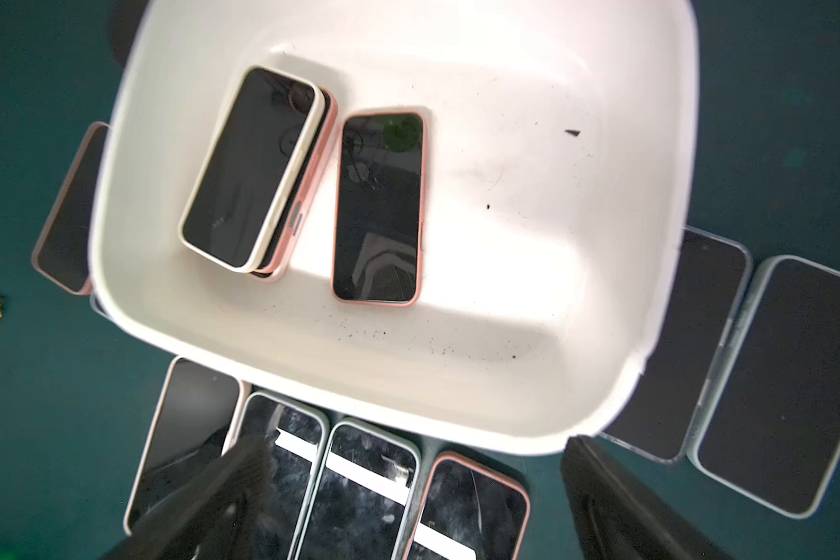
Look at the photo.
In image space, the end effector points at the cream-cased phone near (249, 167) after moving up.
Looking down the gripper's axis, the fingertips are behind the cream-cased phone near (249, 167) by 19.9 cm.
In this image, the cream-cased phone near (249, 167) sits on the gripper's left.
